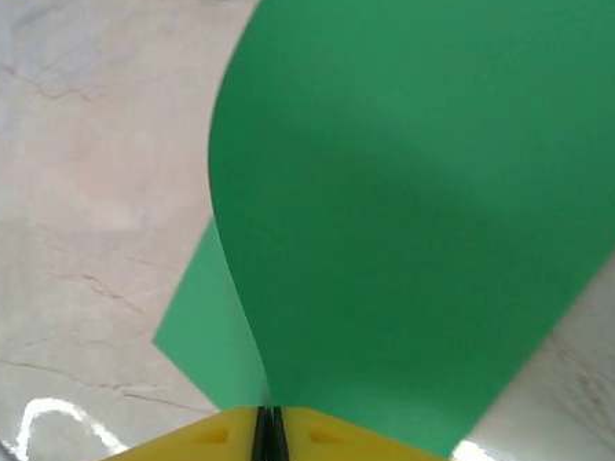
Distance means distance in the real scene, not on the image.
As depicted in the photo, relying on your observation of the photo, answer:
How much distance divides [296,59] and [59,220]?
0.116 meters

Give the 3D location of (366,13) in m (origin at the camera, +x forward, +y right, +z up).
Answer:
(0.144, 0.015, 0.058)

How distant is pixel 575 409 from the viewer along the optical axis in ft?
0.403

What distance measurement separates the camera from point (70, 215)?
7.94 inches

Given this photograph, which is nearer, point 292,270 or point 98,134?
point 292,270

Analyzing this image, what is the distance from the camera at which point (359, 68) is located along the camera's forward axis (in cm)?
14.6

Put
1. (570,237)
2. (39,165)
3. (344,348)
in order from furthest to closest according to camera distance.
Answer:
(39,165)
(344,348)
(570,237)

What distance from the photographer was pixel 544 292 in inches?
4.93

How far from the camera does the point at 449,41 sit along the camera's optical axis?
0.441 ft

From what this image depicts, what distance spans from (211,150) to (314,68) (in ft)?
0.137

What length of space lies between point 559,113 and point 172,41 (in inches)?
4.69

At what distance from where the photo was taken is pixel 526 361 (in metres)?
0.127

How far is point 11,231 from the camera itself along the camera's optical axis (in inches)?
8.69

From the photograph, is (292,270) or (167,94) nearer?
(292,270)

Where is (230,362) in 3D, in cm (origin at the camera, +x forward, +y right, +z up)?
(16.7, -2.4, -4.1)

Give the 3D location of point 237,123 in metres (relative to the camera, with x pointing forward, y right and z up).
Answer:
(0.165, -0.022, 0.033)

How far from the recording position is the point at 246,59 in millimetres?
163

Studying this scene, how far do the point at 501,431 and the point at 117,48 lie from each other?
0.170 metres

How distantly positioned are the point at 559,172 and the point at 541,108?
0.015 metres

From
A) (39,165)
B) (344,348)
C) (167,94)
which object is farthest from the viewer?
(39,165)

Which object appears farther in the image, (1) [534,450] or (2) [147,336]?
(2) [147,336]

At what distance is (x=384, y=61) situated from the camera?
0.142 meters

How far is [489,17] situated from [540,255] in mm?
56
